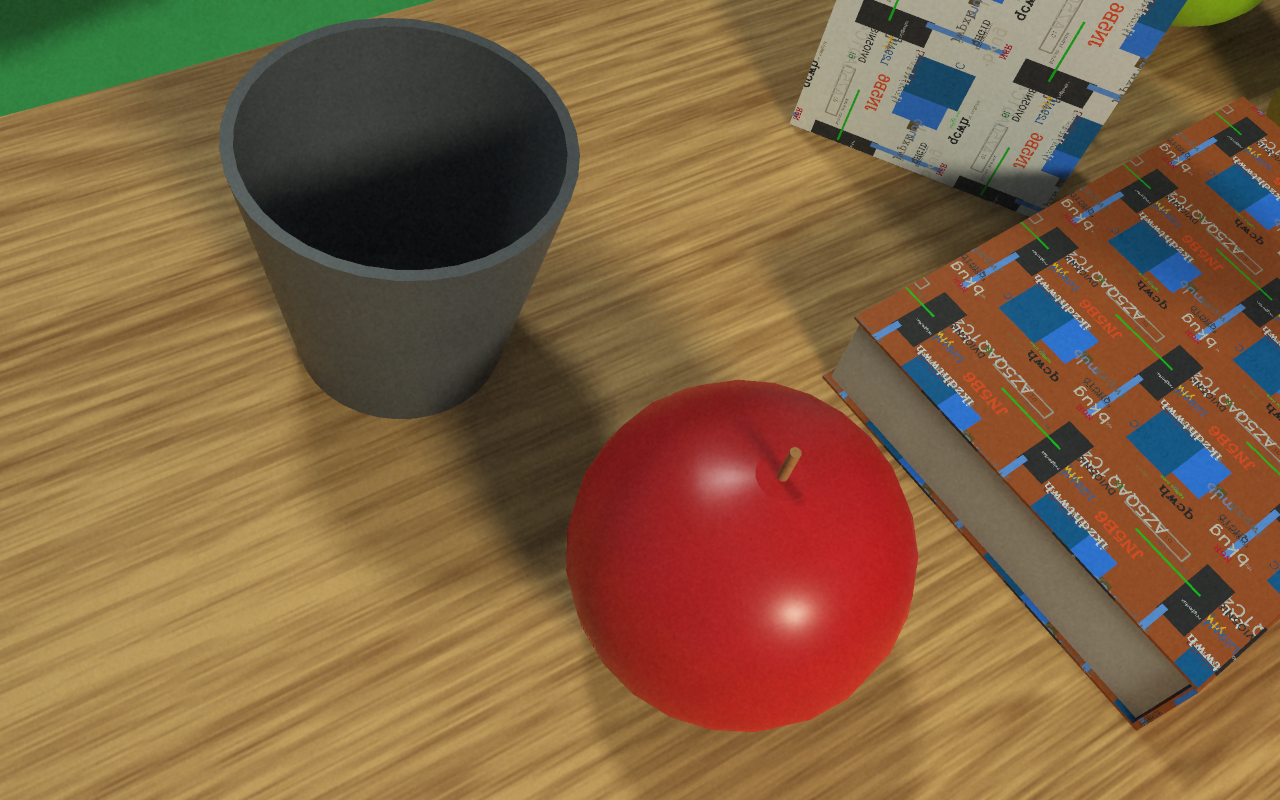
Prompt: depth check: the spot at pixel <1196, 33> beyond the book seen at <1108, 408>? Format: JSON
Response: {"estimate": true}

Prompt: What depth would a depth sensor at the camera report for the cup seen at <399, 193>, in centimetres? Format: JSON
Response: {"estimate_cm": 34.8}

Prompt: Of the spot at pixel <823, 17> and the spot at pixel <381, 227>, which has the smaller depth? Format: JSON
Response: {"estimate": "spot at pixel <381, 227>"}

